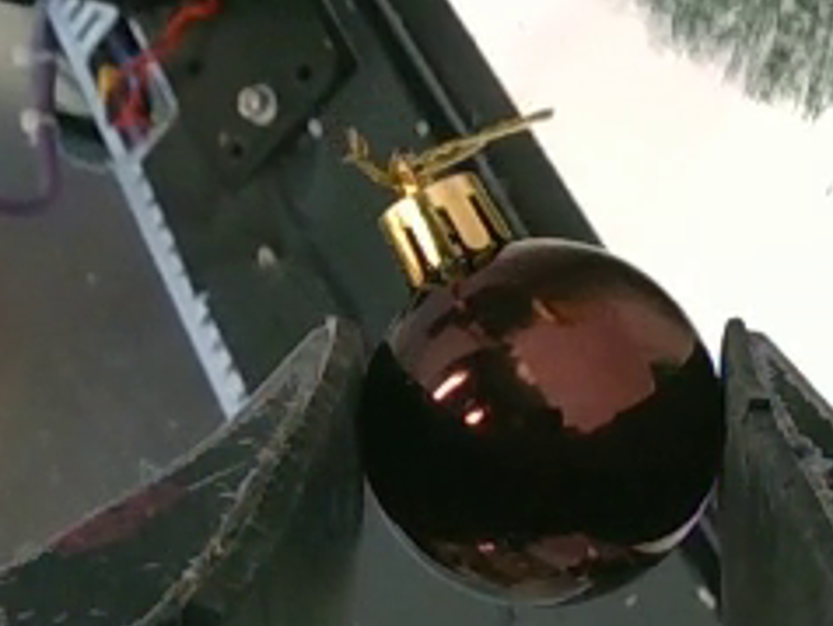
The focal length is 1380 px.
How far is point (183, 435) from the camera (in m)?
0.490
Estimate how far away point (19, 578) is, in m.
0.082
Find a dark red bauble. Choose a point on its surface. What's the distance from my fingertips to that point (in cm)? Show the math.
Where the fingertips would meet: pixel (553, 359), depth ≈ 14.9 cm
Dark red bauble: pixel (544, 389), depth ≈ 12.6 cm
Forward = object depth − fingertip depth = 12.6 − 14.9 = -2.3 cm
Right of the fingertips ≈ 0.0 cm
Down from the fingertips ≈ 0.0 cm
Total distance = √(forward² + right² + down²) = √((-2.3)² + 0.0² + 0.0²) = 2.3 cm
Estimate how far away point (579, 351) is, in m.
0.129
